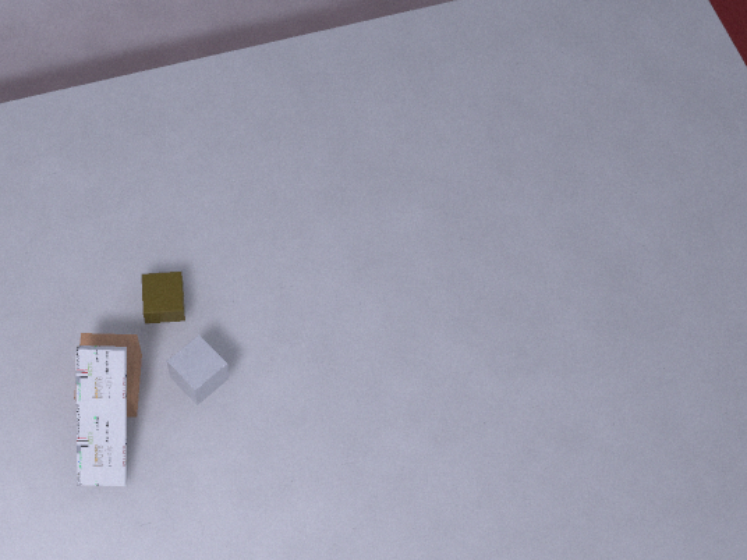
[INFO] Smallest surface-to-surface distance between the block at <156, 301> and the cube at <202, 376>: 1.5 inches
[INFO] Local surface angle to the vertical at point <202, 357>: 90 degrees
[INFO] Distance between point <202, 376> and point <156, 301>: 4.1 inches
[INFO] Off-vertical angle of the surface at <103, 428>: 52 degrees
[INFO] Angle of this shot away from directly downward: 28 degrees
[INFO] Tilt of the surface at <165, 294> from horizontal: 0 degrees
